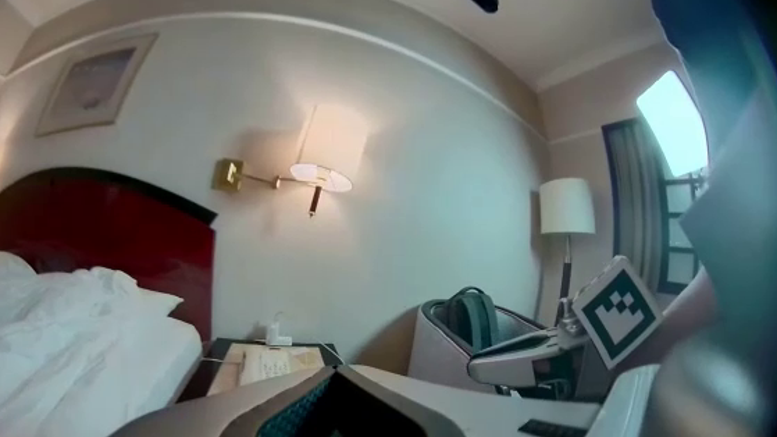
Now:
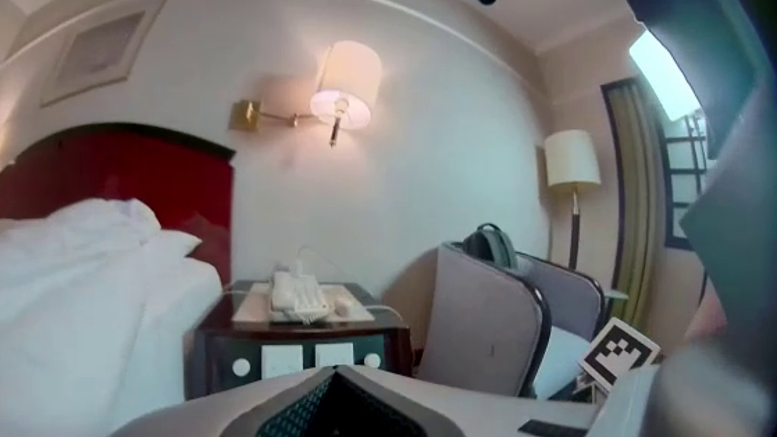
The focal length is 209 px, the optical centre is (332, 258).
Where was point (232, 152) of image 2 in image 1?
[214, 214]
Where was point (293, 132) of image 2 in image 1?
[275, 195]
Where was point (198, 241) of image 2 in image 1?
[179, 300]
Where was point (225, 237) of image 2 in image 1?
[206, 299]
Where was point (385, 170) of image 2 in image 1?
[368, 233]
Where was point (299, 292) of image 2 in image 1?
[269, 369]
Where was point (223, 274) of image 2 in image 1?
[203, 334]
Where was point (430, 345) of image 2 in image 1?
hidden
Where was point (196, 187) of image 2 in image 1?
[178, 248]
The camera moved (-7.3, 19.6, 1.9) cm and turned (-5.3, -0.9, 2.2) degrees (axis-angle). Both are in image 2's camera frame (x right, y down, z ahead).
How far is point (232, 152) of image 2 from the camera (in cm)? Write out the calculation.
Match in image 1: (214, 214)
Lens distortion: too large to triangulate
Depth ≈ 74.2 cm
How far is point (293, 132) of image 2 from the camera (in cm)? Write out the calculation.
Match in image 1: (275, 195)
Lens distortion: too large to triangulate
Depth ≈ 79.4 cm
